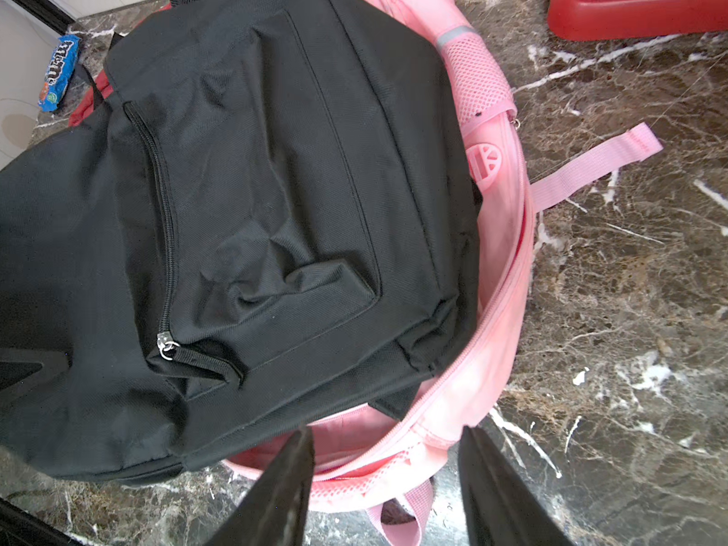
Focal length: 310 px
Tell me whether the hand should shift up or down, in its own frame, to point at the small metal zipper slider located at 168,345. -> down
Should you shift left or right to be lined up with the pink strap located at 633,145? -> right
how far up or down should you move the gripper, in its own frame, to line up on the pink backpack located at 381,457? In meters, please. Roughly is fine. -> 0.10 meters down
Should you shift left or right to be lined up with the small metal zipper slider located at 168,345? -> left
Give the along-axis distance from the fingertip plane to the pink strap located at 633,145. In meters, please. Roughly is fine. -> 0.21 meters
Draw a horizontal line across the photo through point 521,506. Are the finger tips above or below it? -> above
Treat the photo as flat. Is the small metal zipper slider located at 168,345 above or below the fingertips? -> above
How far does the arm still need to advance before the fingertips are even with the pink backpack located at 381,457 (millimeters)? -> 66 millimeters
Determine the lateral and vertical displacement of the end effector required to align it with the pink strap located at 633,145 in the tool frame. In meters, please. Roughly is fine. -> 0.20 meters right; 0.06 meters up
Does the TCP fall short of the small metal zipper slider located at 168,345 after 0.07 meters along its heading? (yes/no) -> yes
